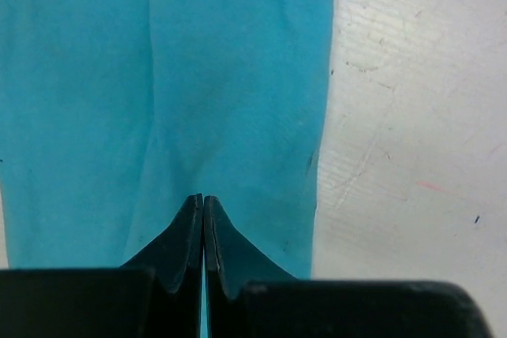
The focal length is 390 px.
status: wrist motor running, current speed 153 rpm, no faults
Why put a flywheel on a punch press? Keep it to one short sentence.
It stores rotational energy between strokes and releases it quickly during the punch.
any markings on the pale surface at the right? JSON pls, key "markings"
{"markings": "scuffs and scratches, small dark specks and a faint reddish streak"}
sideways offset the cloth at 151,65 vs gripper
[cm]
2.6 left
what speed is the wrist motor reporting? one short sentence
The wrist motor is reporting 153 rpm.
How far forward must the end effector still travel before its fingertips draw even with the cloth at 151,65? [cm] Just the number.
7.6
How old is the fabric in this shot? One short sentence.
The photo doesn't show how old the fabric is, so I can't tell.
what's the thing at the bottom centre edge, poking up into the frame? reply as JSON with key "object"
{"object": "gripper fingers"}
